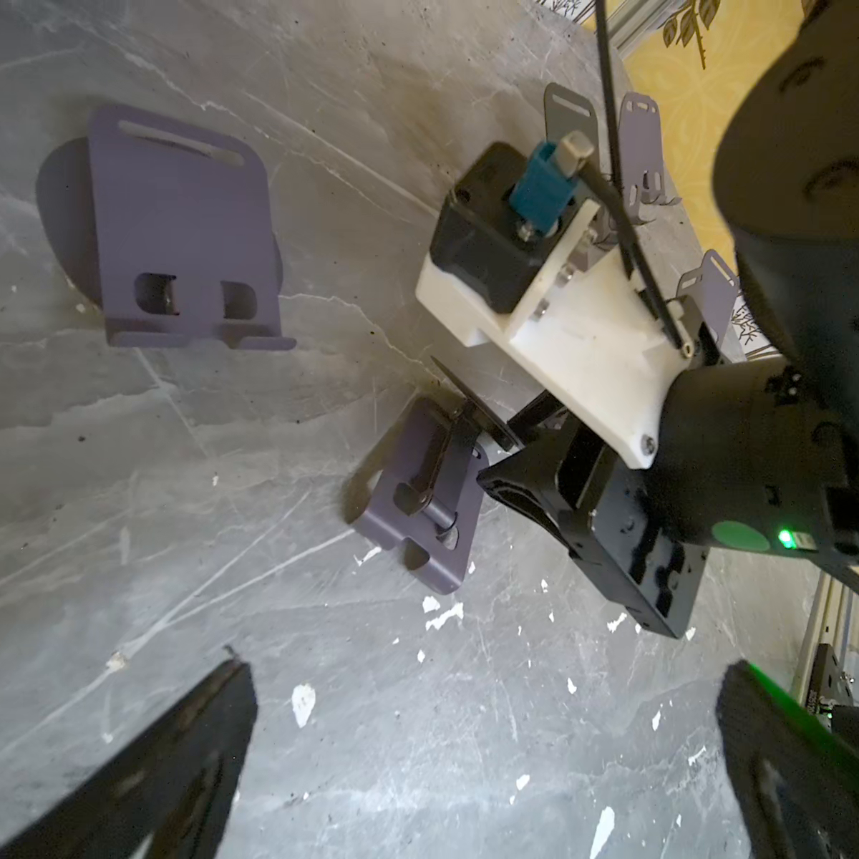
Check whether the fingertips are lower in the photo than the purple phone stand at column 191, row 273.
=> yes
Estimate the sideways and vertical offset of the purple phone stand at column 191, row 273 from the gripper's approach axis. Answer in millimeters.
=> 106 to the left and 52 up
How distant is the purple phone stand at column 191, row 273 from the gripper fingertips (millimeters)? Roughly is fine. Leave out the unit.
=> 168
